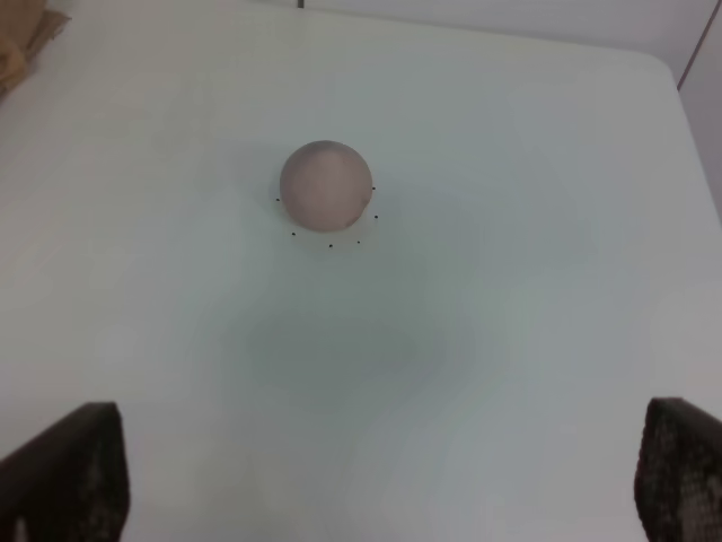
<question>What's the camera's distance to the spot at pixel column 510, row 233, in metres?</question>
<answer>Roughly 0.528 metres.</answer>
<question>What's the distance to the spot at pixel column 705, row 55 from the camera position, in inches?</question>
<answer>Roughly 27.4 inches.</answer>
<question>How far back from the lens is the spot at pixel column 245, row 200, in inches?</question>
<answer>Roughly 20.9 inches.</answer>
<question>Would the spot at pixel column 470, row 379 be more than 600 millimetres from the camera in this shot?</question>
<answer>No.</answer>
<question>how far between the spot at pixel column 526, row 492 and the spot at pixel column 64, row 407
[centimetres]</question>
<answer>Roughly 27.2 centimetres.</answer>
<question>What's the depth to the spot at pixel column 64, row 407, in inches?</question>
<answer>Roughly 16.0 inches.</answer>
